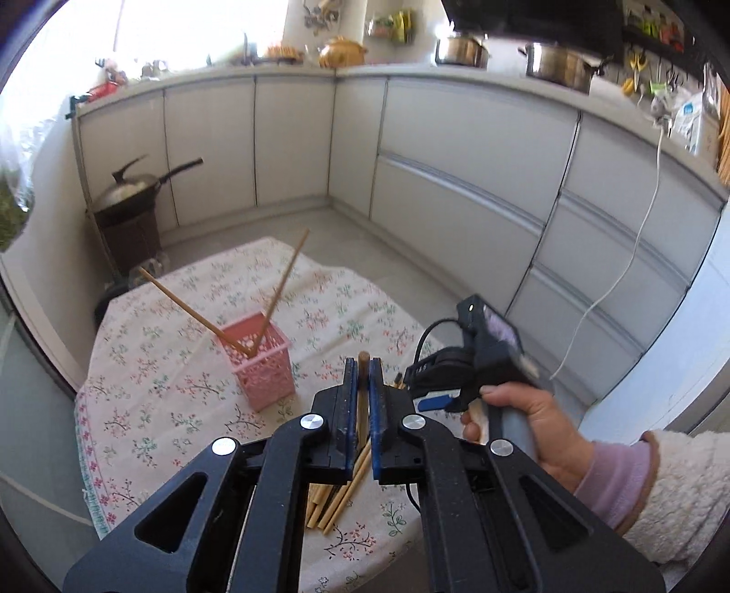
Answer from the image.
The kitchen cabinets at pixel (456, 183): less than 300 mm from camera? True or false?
false
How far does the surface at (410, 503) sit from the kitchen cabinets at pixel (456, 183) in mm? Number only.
848
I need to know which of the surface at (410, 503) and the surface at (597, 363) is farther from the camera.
surface at (597, 363)
